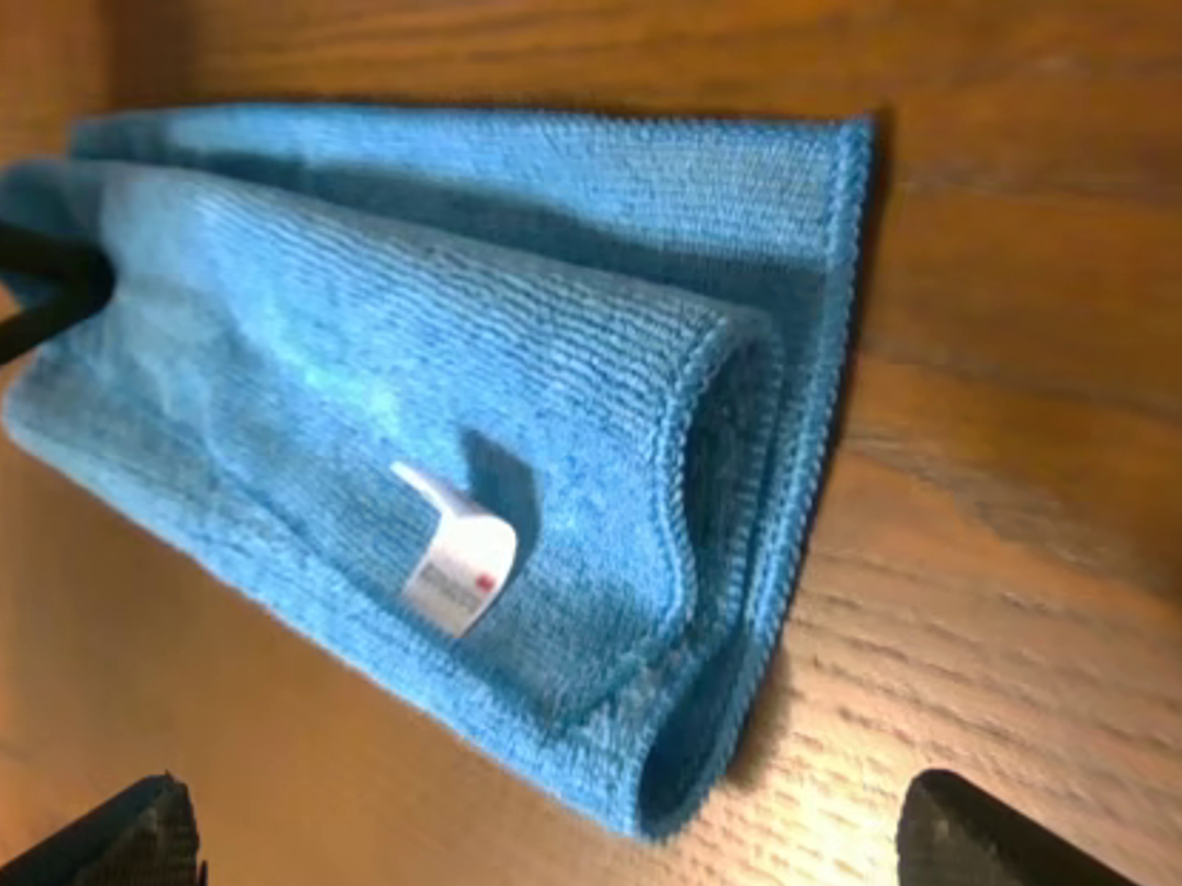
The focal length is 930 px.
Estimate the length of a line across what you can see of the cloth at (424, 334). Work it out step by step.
Actual size ≈ 12.0 cm
Opposite edges: (411, 702), (432, 113)
Size in the image = √((432 - 411)² + (702 - 113)²) = 589 px
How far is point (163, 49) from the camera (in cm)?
27.6
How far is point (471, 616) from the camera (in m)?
0.177
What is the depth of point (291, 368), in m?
0.215
